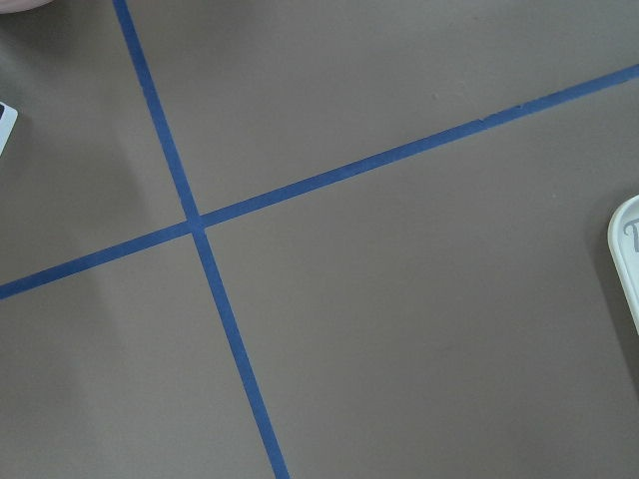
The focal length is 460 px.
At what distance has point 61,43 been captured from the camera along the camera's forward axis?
1.159 ft

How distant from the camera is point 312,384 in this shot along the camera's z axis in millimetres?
347

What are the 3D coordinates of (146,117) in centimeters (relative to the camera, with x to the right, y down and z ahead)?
(-13.2, -9.5, 35.3)

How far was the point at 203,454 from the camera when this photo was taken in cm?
34.2

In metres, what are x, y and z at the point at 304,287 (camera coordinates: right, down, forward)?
(-0.012, 0.034, 0.350)

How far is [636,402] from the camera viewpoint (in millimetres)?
355

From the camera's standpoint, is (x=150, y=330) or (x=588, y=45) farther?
(x=588, y=45)

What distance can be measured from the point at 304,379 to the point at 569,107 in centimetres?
29.6

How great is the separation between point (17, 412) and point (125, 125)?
227 millimetres

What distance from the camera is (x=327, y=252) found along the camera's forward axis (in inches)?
13.87

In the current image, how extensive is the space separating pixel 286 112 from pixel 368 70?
0.238 ft

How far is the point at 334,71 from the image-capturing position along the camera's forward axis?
1.180 feet

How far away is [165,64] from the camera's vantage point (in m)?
0.355

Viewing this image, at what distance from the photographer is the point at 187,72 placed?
0.355m

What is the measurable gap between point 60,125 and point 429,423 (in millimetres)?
358

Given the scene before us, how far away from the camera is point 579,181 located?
0.361 metres

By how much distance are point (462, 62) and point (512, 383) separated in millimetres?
251

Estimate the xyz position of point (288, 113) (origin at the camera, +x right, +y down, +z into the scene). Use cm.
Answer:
(-2.5, -9.9, 35.7)

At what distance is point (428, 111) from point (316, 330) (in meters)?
0.190
